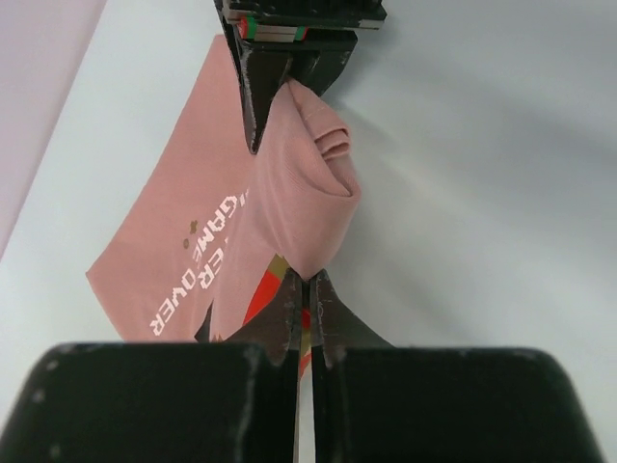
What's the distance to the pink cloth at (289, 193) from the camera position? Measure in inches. 4.8 inches.
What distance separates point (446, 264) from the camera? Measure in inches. Somewhere near 7.7 inches.
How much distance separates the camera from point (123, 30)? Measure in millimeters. Depth: 381 millimeters.
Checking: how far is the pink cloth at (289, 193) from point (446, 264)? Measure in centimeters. It comes to 11.1 centimeters.
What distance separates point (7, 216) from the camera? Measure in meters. Estimated at 0.437 meters.
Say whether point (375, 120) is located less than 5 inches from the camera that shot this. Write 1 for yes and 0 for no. 0
